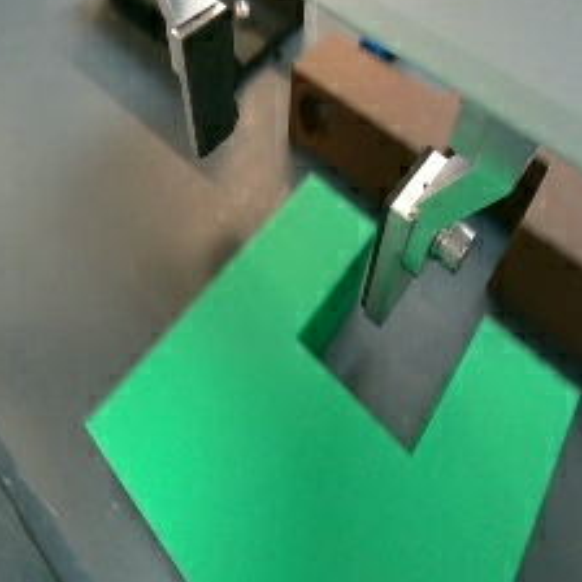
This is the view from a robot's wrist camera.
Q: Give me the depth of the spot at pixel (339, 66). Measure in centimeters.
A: 18.3 centimeters
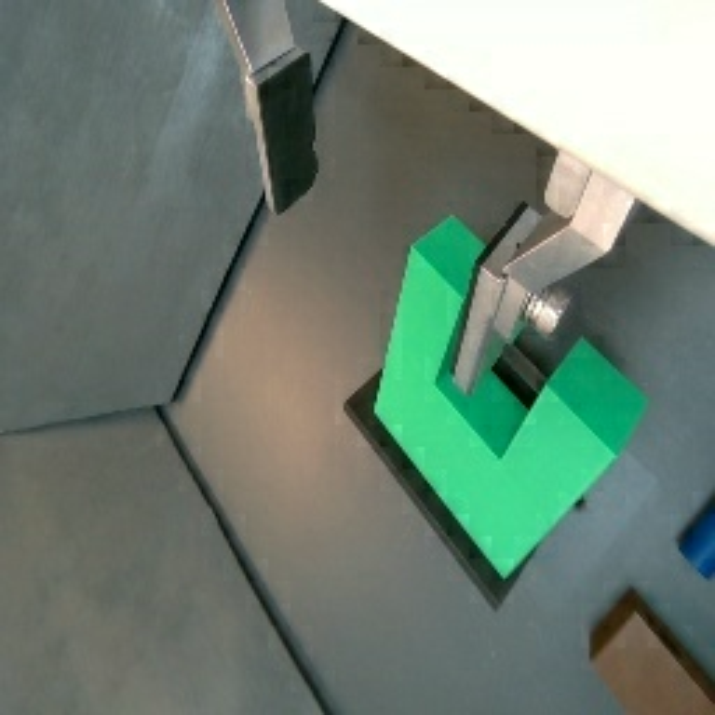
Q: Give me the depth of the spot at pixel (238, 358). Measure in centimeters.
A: 36.2 centimeters
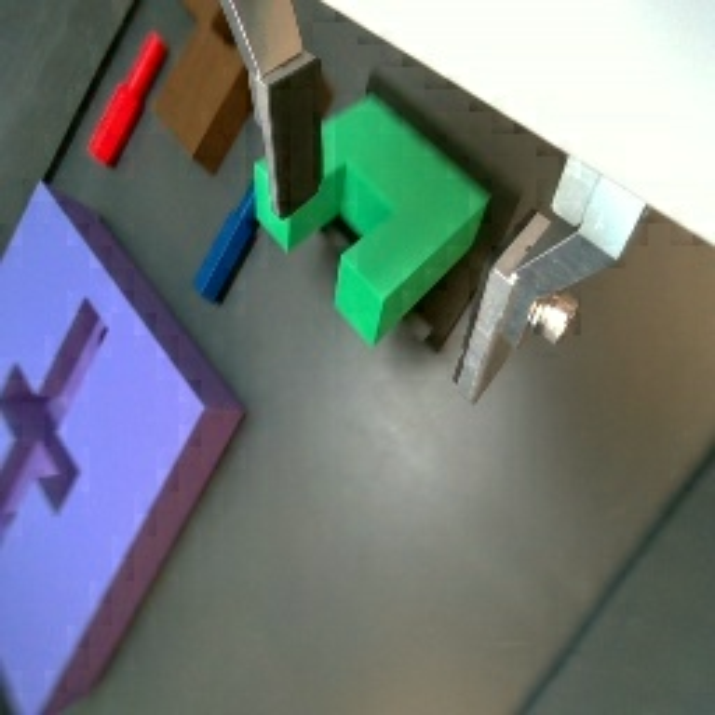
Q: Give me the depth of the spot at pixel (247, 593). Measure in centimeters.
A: 32.9 centimeters
